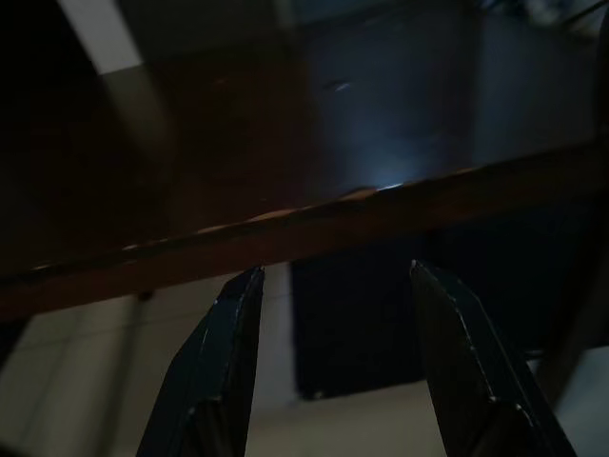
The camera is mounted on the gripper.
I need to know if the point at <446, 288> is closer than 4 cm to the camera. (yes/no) no
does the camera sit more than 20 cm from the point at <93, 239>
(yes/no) yes
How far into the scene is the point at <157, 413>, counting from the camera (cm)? about 6.6 cm
